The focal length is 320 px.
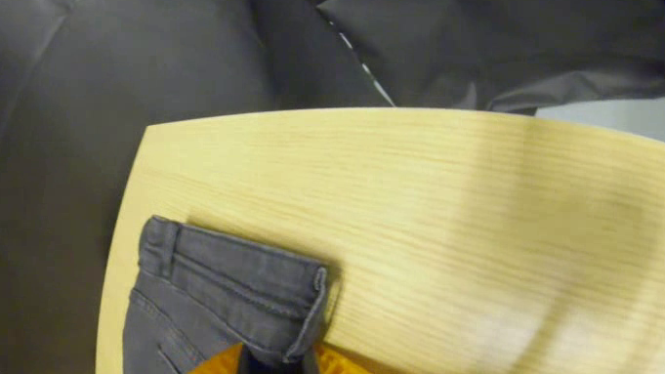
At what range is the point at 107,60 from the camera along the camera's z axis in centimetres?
30.8

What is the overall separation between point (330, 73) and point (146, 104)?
398mm

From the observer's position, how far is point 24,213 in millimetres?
245

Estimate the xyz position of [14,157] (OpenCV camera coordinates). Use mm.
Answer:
(-371, -57, 229)

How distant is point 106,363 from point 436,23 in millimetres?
930

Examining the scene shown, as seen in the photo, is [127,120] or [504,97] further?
[504,97]

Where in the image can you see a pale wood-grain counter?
(478, 192)

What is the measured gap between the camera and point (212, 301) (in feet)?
0.50

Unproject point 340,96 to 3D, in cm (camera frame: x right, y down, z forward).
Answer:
(2.4, -23.1, 68.2)

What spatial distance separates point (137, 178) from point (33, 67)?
23.1 cm

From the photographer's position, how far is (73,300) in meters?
0.30

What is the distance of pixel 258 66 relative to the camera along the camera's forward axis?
1.502 ft

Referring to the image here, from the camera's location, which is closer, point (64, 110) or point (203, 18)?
point (64, 110)

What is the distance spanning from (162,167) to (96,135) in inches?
5.75

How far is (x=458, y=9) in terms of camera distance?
529 millimetres

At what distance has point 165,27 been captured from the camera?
0.35 m

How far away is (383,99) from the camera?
85.0 cm

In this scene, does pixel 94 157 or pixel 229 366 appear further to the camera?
pixel 94 157
